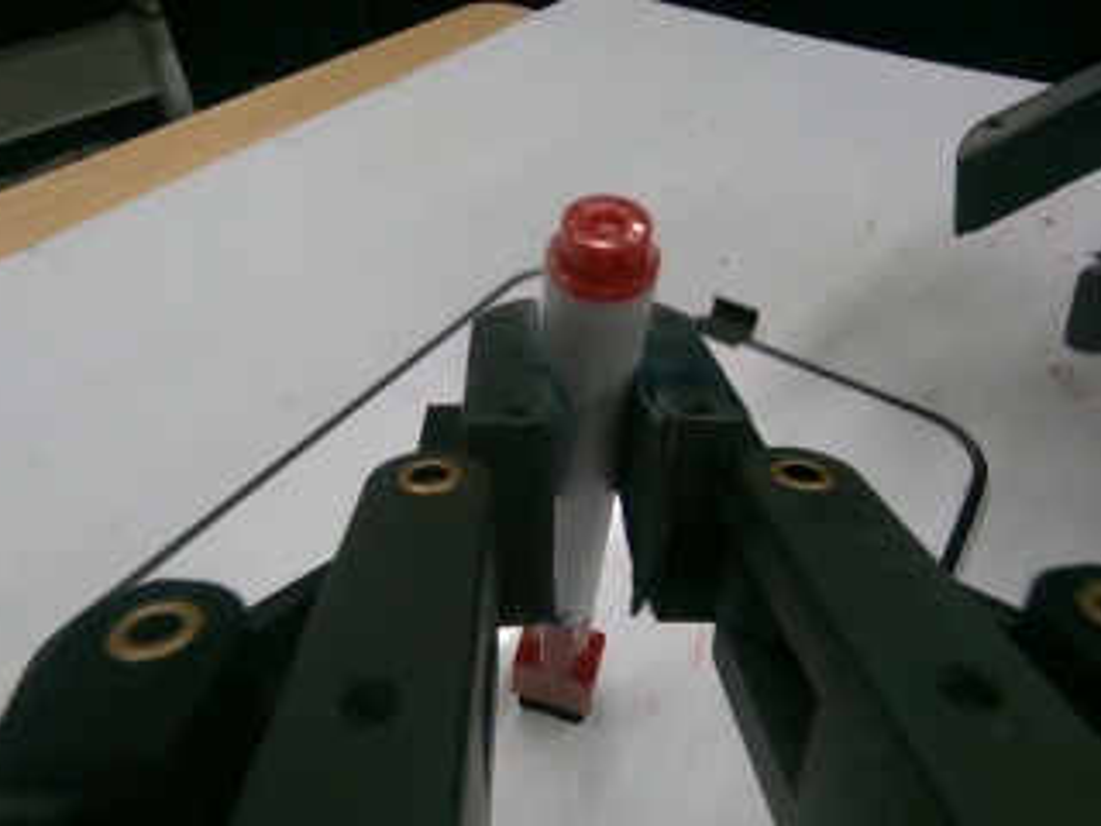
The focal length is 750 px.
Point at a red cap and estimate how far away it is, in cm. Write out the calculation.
Pixel: (600, 249)
Endpoints: (548, 249), (655, 249)
Size in pixels = 655 - 548 = 107 px
Real size ≈ 1.2 cm
Depth = focal length × real size / size in pixels = 750 × 1.2 / 107 = 8.4 cm
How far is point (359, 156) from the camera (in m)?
0.344
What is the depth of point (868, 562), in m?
0.064
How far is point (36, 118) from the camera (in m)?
1.360
